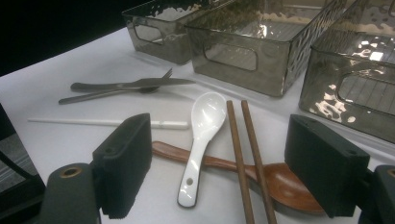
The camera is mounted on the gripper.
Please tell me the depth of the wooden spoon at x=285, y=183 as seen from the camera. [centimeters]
16.3 centimeters from the camera.
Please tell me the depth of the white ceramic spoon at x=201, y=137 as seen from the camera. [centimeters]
21.7 centimeters from the camera.
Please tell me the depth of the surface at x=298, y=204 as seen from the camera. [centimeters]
15.2 centimeters from the camera.
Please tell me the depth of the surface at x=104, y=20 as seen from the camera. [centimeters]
84.3 centimeters from the camera.
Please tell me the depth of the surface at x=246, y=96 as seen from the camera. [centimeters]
27.9 centimeters from the camera.
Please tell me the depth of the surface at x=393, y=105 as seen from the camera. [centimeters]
20.2 centimeters from the camera.
